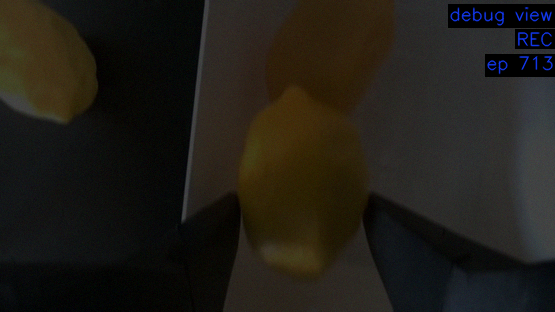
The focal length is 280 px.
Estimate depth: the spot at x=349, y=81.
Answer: 12.0 centimeters
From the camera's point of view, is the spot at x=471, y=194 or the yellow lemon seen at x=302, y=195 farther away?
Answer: The spot at x=471, y=194
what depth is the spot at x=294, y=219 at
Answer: 8.9 centimeters
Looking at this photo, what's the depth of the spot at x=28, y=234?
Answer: 19.0 centimeters
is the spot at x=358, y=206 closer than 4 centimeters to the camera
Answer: No
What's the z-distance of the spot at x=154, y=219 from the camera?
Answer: 17.7 centimeters
